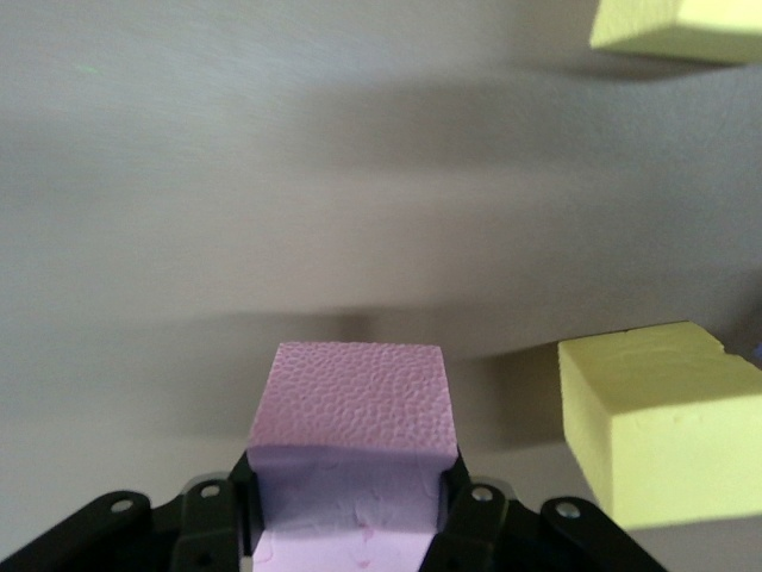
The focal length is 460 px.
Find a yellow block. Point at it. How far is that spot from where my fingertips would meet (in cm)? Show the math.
Where the fingertips would meet: at (355, 465), depth ≈ 16.4 cm
Yellow block: at (662, 410), depth ≈ 16.5 cm
Forward = object depth − fingertip depth = 16.5 − 16.4 = 0.1 cm
Right of the fingertips ≈ 11.1 cm
Down from the fingertips ≈ -1.9 cm
Distance = √(forward² + right² + down²) = √(0.1² + 11.1² + (-1.9)²) = 11.3 cm
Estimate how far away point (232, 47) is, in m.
0.171
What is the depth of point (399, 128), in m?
0.182
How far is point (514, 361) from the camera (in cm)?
22.3
